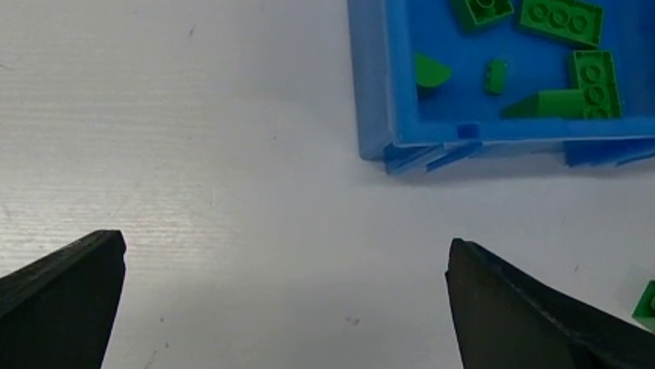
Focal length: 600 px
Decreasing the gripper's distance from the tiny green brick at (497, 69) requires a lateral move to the right.
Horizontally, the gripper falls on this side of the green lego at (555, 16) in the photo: left
